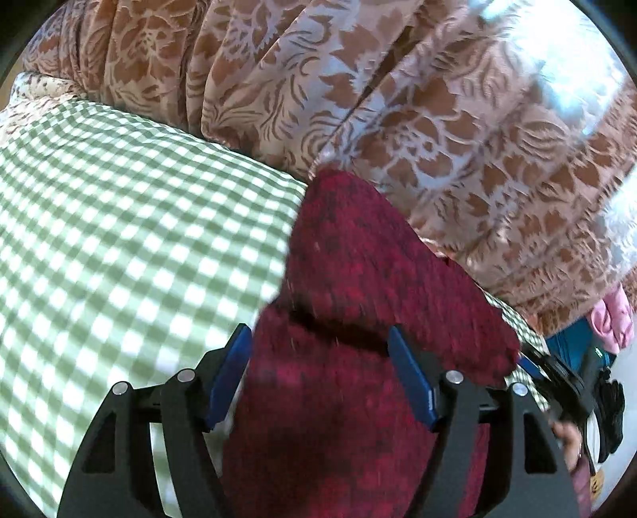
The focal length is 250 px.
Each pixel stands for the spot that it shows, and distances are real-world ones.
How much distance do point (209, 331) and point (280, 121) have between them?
0.938 feet

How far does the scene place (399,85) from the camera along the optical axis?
22.9cm

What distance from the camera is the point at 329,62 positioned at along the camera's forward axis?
20.8 cm

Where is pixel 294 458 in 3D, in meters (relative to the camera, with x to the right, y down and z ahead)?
(-0.015, 0.123, 0.121)

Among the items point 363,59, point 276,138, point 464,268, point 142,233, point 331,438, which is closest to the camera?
point 331,438

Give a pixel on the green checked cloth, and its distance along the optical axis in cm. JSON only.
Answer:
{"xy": [119, 222], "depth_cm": 16.9}

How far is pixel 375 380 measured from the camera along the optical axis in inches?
7.41

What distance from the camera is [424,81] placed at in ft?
0.81

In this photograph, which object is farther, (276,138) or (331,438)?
(276,138)

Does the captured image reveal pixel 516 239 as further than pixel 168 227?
Yes

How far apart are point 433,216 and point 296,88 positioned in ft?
1.11

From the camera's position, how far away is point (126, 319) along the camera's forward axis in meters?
0.13

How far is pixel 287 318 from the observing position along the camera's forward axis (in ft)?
0.61

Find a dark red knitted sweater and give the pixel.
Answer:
(358, 310)

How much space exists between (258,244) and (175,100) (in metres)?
0.29

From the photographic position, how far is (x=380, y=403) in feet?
0.58

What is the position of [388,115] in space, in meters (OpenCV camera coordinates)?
(0.106, -0.227, 0.305)

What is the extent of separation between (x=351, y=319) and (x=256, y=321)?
7.3 cm

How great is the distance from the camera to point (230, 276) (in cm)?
19.7
